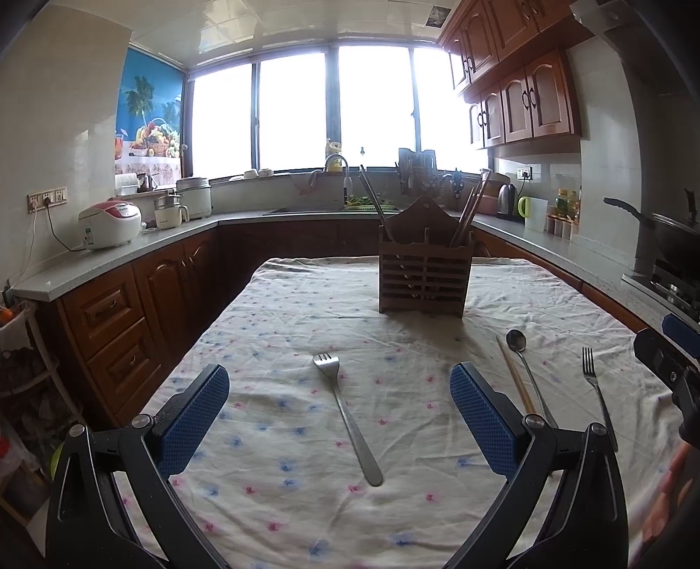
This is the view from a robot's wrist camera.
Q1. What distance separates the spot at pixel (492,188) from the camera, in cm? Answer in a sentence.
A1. In camera coordinates, the spot at pixel (492,188) has a depth of 148.5 centimetres.

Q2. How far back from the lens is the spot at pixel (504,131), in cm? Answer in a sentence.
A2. The range from the camera to the spot at pixel (504,131) is 115.1 centimetres.

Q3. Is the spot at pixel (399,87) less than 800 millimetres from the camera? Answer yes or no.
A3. No.

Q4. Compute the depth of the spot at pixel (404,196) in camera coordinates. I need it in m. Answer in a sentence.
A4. The distance between the lens and the spot at pixel (404,196) is 1.735 metres.

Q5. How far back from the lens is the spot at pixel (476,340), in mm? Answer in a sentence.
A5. The distance between the lens and the spot at pixel (476,340) is 337 millimetres.

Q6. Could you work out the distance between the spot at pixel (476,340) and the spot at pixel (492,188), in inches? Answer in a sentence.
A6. The estimated distance from the spot at pixel (492,188) to the spot at pixel (476,340) is 62.8 inches.

